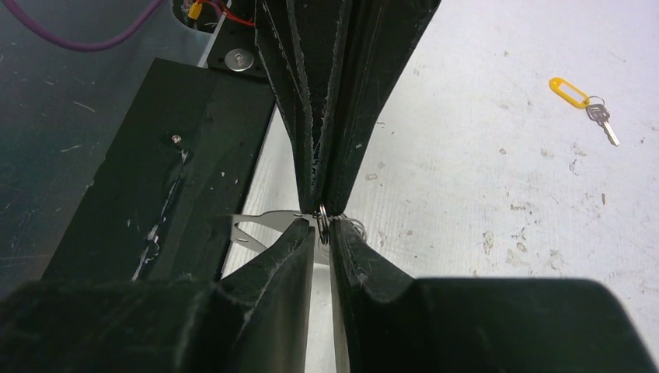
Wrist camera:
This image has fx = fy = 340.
Which half of a mirrored copy of this photo contains the yellow-tagged key at pixel (580, 102), left or right? Return JSON. Answer: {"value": "left"}
A gripper heading camera-left to come level with the silver key at pixel (597, 113) halts here. Which error is this, stopped short or overshot? Return JSON. Answer: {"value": "overshot"}
